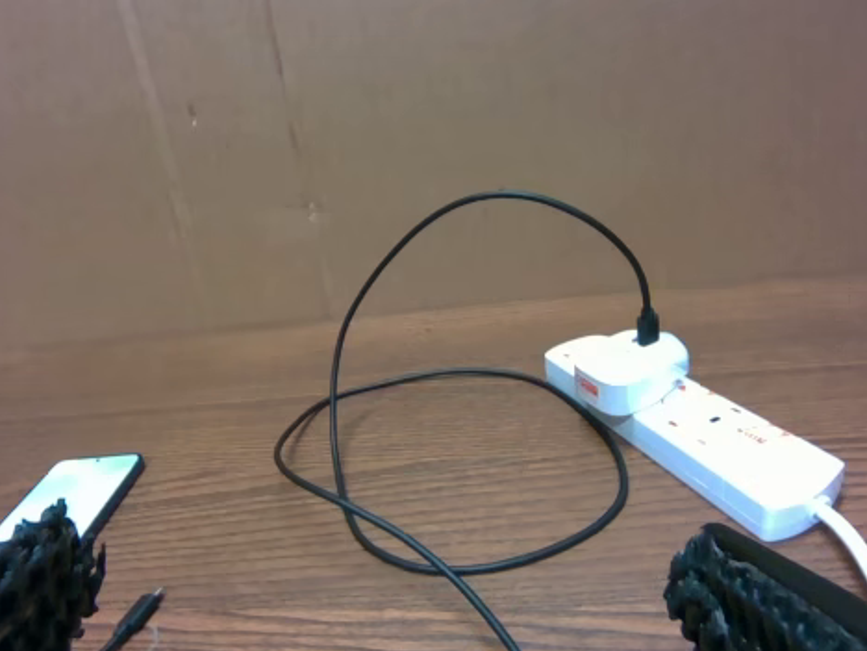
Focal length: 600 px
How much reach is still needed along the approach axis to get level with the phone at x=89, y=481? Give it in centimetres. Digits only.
27.7

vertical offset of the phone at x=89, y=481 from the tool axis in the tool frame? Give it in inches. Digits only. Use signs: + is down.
8.2

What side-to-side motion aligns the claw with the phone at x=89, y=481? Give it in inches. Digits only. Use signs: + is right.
-8.9

